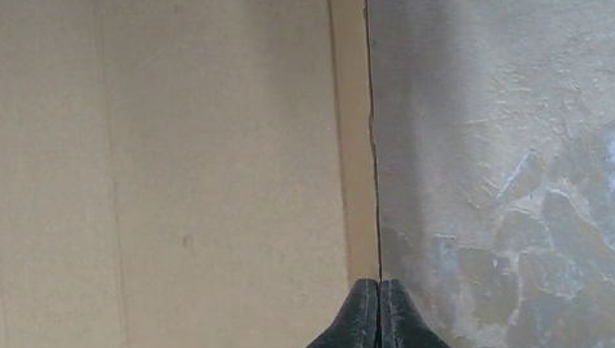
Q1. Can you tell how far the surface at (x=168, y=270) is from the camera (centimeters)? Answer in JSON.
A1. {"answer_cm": 21.7}

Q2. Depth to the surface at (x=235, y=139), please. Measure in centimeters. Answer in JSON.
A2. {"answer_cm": 21.2}

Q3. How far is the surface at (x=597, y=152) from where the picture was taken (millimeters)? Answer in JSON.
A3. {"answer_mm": 185}

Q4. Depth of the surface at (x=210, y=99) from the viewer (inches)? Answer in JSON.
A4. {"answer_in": 8.5}

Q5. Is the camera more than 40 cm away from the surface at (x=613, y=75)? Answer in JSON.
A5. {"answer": false}

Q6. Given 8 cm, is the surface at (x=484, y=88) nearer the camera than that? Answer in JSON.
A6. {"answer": false}

